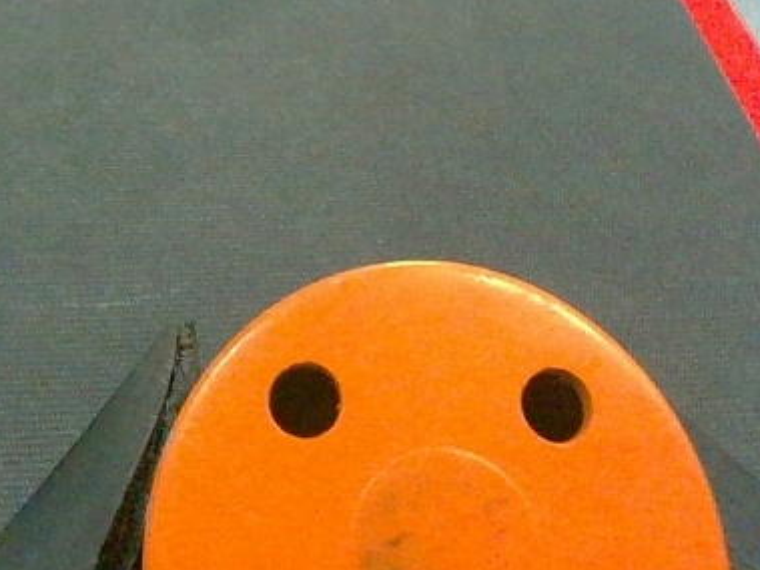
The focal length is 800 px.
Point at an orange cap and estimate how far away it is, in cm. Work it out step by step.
Pixel: (422, 452)
Edges: (165, 450), (692, 450)
Span in pixels = 692 − 165 = 527 px
Real span ≈ 4.4 cm
Distance = focal length × real span ÷ span in pixels = 800 × 4.4 ÷ 527 = 6.7 cm
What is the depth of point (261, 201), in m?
0.30
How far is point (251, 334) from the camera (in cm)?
6.9
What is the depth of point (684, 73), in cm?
36.8
